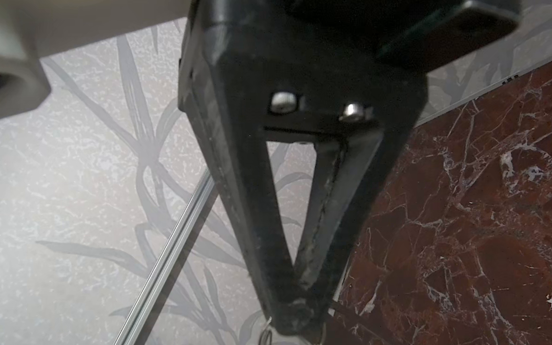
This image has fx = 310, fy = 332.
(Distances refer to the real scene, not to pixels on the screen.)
Between the spot at (419,9) and the spot at (446,123), how far is it?
Answer:
734 millimeters.
Find out if the spot at (141,265) is farther than 270 millimeters from the camera
Answer:
Yes.
Report the point-to-point distance between the spot at (121,80) and the spot at (540,261).
Answer:
770 millimeters.
Tell me the distance from the viewpoint to the spot at (446,123).
Answer:
725 millimeters.
The spot at (539,214) closer than the spot at (419,9)?
Answer:
No.
Work out how far the spot at (121,80) is from the camera's viewpoint.
Answer:
657 millimeters.
